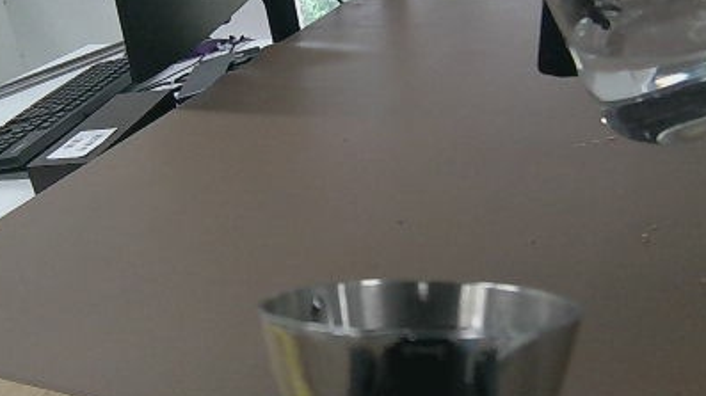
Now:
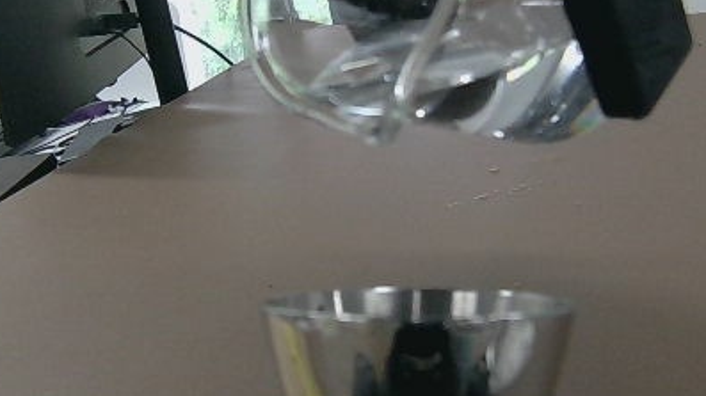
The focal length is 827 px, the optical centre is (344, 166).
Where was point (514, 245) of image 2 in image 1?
[649, 188]
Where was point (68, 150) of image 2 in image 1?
[185, 86]
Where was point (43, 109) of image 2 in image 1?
[163, 45]
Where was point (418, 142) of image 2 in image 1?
[538, 86]
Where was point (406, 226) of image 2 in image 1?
[534, 167]
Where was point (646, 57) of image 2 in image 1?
moved
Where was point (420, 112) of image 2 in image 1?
moved
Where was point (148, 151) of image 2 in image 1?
[267, 89]
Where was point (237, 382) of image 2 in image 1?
hidden
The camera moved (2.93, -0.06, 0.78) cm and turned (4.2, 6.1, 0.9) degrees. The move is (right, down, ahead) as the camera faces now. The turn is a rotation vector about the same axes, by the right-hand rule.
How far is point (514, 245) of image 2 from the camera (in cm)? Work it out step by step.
Match in image 1: (649, 188)
Lens distortion: small
Corrected for the turn = (649, 188) rotated by (-4.2, -6.1, -0.9) degrees = (554, 243)
Disparity in x = 554 - 514 = 40 px
Pixels from centre = 554 - 344 = 210 px
Depth = (focal length * move right - pixels from centre * move ahead) / disparity = (827 * 2.93 - 210 * 0.78) / 40 = (2423.11 - 163.8) / 40 = 2259.31 / 40 = 56.5 cm
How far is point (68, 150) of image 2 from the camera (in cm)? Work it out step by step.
Match in image 1: (185, 86)
Lens distortion: small
Corrected for the turn = (185, 86) rotated by (-4.2, -6.1, -0.9) degrees = (92, 149)
Disparity in x = 92 - 68 = 24 px
Pixels from centre = 92 - 344 = -252 px
Depth = (focal length * move right - pixels from centre * move ahead) / disparity = (827 * 2.93 - (-252) * 0.78) / 24 = (2423.11 - (-196.56)) / 24 = 2619.67 / 24 = 109.2 cm
